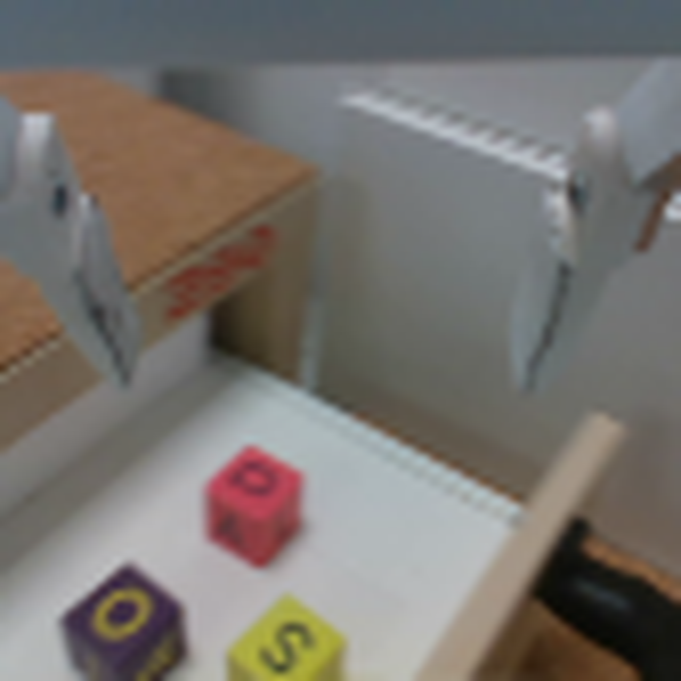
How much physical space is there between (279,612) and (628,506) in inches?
11.91

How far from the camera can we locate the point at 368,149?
534 mm

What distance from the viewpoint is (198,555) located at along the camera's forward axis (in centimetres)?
40.7

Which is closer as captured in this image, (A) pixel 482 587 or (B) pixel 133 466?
(A) pixel 482 587

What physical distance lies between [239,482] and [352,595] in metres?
0.07

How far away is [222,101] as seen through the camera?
689 mm

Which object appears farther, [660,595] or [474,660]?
[660,595]

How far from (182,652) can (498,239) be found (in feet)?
0.97

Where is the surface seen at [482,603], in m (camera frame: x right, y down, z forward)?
(0.050, 0.099, 0.323)

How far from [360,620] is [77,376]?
167mm

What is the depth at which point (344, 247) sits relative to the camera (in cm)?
58.5

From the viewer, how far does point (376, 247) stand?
569 mm

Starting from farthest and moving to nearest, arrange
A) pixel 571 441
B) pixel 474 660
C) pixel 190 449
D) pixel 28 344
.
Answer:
1. pixel 571 441
2. pixel 190 449
3. pixel 28 344
4. pixel 474 660

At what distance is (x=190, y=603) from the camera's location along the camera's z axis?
387mm

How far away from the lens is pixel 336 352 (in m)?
0.64

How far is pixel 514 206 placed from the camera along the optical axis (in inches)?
19.68

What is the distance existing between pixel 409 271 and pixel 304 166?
11.5cm

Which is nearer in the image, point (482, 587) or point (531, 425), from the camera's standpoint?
point (482, 587)

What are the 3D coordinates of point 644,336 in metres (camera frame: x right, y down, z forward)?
(0.171, -0.003, 0.497)

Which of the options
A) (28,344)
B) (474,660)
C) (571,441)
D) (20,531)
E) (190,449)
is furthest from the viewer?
(571,441)

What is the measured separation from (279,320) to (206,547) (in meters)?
0.16

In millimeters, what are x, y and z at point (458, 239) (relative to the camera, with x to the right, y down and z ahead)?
(68, -64, 532)

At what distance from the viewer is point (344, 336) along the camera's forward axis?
2.055ft
